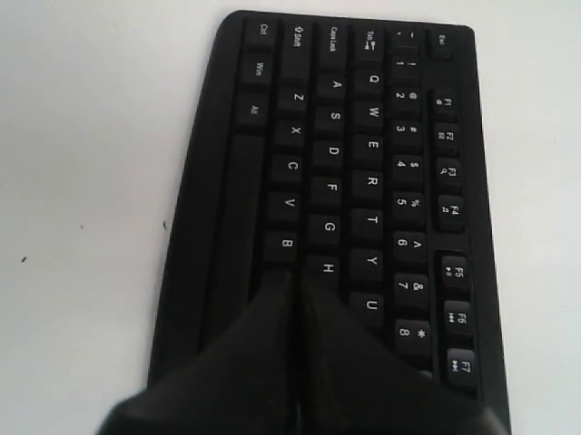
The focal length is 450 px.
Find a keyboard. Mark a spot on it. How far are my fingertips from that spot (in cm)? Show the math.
Where the fingertips would meet: pixel (295, 324), depth ~ 12.0 cm
Keyboard: pixel (336, 167), depth ~ 21.2 cm
Ahead = object depth - fingertip depth = 21.2 - 12.0 = 9.2 cm
Right of the fingertips ~ 2.0 cm
Down from the fingertips ~ -4.9 cm
Distance = sqrt(ahead**2 + right**2 + down**2) = sqrt(9.2**2 + 2.0**2 + (-4.9)**2) = 10.6 cm
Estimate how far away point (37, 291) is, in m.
0.207
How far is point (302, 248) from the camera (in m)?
0.200
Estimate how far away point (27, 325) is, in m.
0.202
